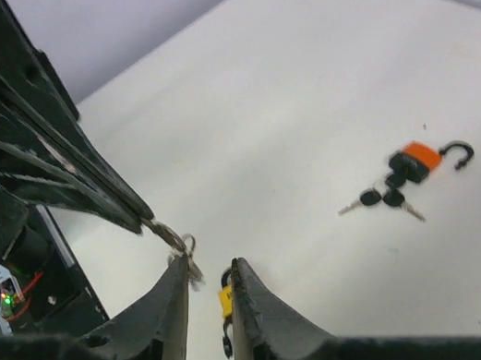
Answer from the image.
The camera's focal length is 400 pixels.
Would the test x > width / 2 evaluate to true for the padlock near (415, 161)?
yes
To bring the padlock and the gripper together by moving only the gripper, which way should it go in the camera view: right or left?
right
